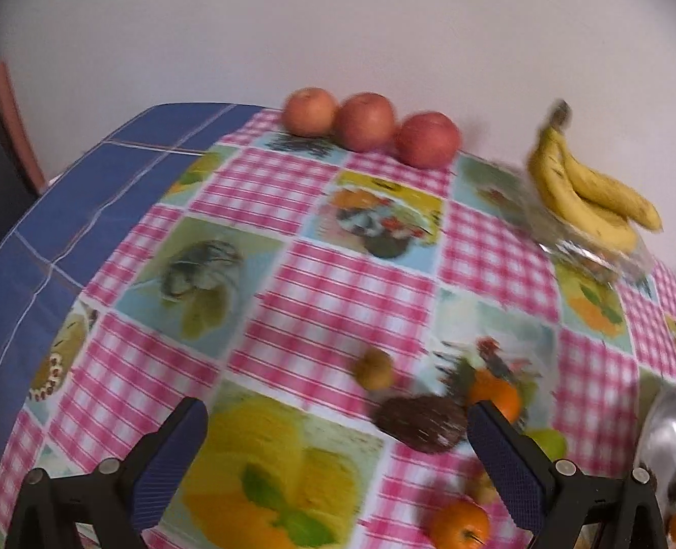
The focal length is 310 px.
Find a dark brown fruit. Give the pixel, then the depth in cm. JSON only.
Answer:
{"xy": [418, 423], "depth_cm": 15.8}

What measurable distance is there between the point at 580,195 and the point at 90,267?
0.514m

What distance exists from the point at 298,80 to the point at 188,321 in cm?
38.3

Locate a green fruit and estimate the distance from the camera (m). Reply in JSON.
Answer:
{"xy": [551, 441], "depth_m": 0.141}

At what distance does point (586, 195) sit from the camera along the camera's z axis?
0.255m

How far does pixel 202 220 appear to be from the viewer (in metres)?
0.276

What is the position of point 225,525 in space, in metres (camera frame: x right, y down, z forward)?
(-0.067, 0.146, 0.131)

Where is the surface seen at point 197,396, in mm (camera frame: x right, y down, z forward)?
(-93, 79, 180)

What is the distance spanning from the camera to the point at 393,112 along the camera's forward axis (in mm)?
337

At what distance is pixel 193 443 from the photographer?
8.2 centimetres

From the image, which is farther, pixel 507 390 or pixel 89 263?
pixel 89 263

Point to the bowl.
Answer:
(670, 428)

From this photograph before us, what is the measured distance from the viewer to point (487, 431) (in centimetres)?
8.4

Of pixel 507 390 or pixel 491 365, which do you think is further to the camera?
pixel 491 365

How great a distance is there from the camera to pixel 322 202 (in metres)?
0.292

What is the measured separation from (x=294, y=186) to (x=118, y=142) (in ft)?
1.180

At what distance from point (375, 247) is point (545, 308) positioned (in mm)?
164

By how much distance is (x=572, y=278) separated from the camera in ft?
0.864

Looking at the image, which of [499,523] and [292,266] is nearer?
[499,523]

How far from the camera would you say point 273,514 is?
0.458ft
